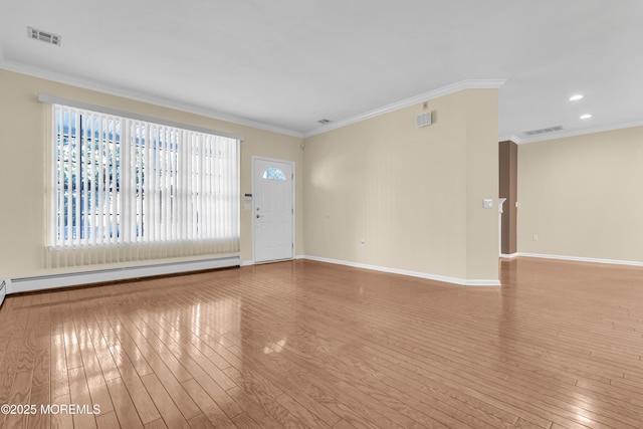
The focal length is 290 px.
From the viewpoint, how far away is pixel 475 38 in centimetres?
326

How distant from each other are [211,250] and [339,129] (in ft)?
12.0

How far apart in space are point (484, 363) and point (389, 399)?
881mm

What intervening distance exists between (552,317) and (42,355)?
459 centimetres

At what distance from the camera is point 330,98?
5066 mm

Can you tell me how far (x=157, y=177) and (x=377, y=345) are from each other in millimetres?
4462

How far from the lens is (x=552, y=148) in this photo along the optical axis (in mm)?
7203

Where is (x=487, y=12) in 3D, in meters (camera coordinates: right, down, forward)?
(1.60, -1.94, 2.84)

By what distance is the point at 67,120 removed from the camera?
4.23 m

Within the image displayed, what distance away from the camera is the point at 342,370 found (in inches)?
79.8

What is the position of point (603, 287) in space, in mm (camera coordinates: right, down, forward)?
(4186, 1089, 4375)

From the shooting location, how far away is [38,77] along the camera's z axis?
404 centimetres

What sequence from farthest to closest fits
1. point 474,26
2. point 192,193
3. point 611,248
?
1. point 611,248
2. point 192,193
3. point 474,26

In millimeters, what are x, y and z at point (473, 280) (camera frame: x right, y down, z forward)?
(2259, 984, 4371)

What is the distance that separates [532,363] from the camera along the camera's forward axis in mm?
2115

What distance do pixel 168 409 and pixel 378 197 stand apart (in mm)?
4715

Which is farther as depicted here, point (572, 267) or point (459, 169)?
point (572, 267)

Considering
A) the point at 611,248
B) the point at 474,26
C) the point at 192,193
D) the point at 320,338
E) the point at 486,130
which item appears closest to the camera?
the point at 320,338

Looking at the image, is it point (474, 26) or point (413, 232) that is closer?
point (474, 26)

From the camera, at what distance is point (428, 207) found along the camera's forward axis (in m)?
4.88

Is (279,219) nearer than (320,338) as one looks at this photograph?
No

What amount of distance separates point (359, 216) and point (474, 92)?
291cm

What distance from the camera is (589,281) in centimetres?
475
